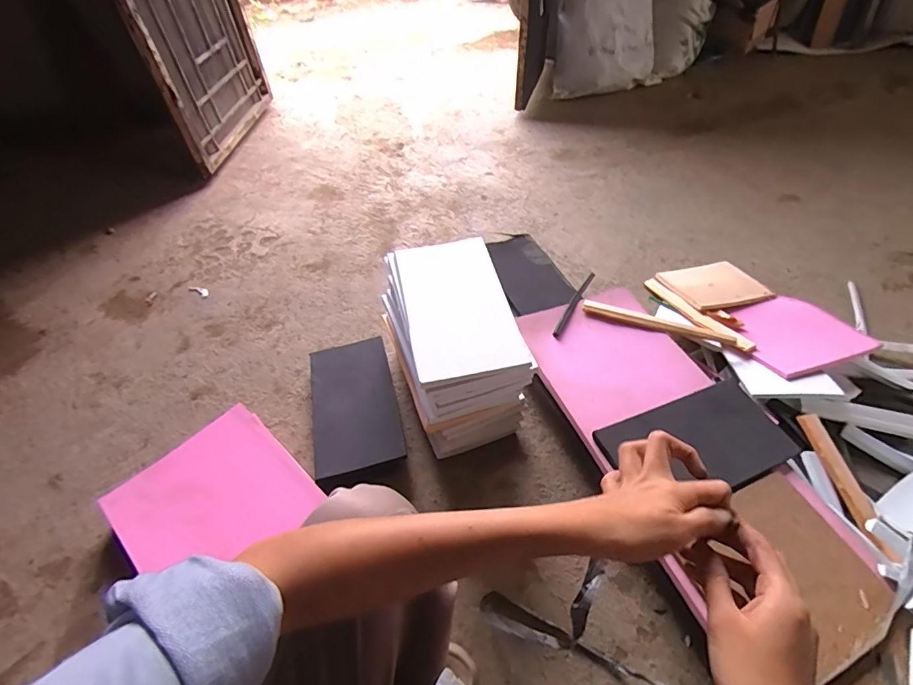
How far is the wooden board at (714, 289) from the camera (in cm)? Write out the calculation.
Opposite edges: (654, 276), (774, 296)
Actual size ~ 27.3 cm
Size in the image = sqrt((774 - 654)**2 + (296 - 276)**2) = 122 px
Focal length ~ 440 px
Depth = focal length * actual size / size in the image = 440 * 27.3 / 122 = 98.5 cm
